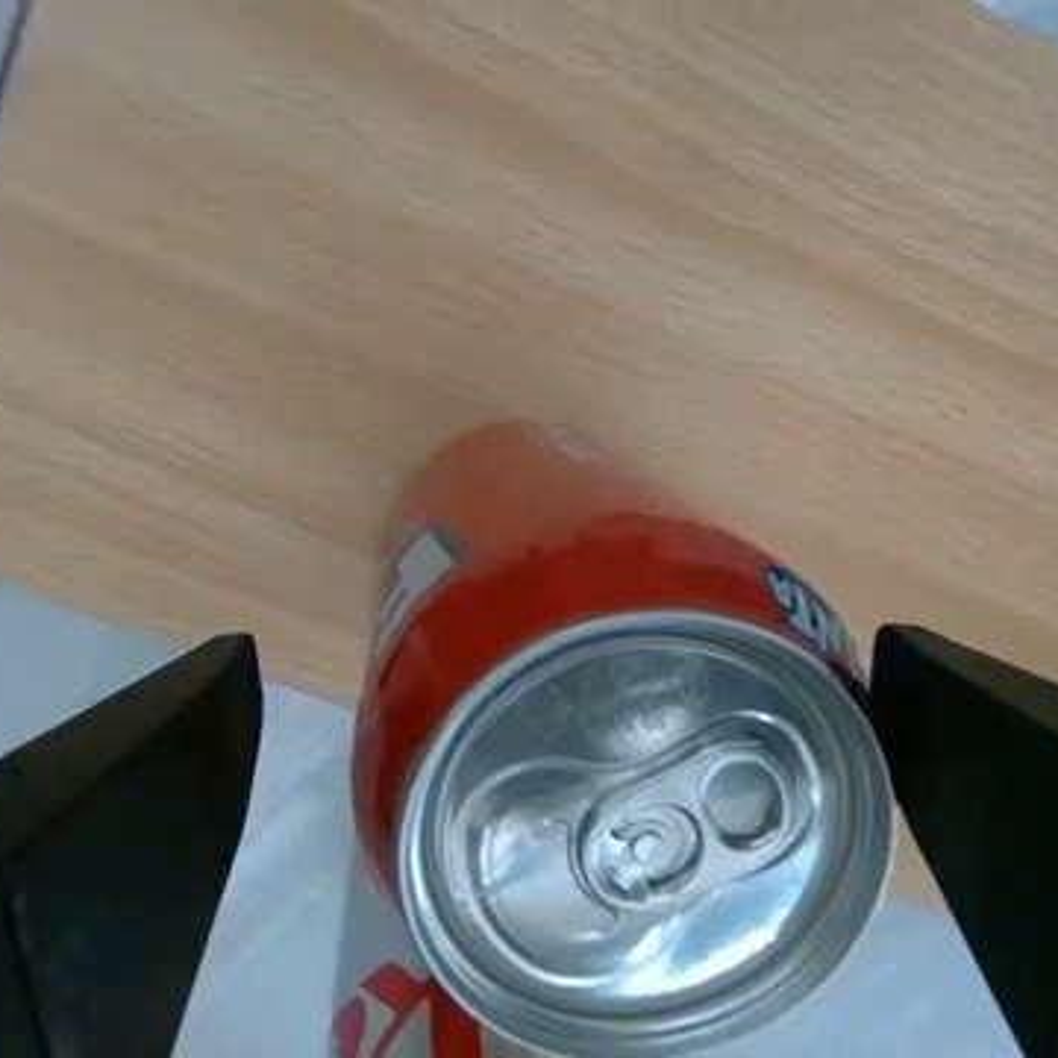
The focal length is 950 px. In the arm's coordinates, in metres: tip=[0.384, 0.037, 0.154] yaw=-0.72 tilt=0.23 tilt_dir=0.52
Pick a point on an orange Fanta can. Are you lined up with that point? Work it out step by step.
Orange Fanta can: pixel (621, 747)
Spot straight below the gripper: (565, 691)
Gap right in the image ~ 0.006 m
Gap up in the image ~ -0.005 m
Image right, in the arm's axes = (cos(yaw), sin(yaw)) = (cos(-0.72), sin(-0.72)) = (0.752, -0.659)
Image up, in the arm's axes = (-sin(yaw), cos(yaw)) = (0.659, 0.752)
Move = gap right * image right + gap up * image up = 0.006 * (0.752, -0.659) + (-0.005) * (0.659, 0.752) = (0.001, -0.008) m
Goal = tip + move = (0.384, 0.037) + (0.001, -0.008) = (0.385, 0.029) m
Distance to move = sqrt(0.001**2 + (-0.008)**2) = 0.008 m
Lined up (within 0.02 m)? 0.008 < 0.02, so yes
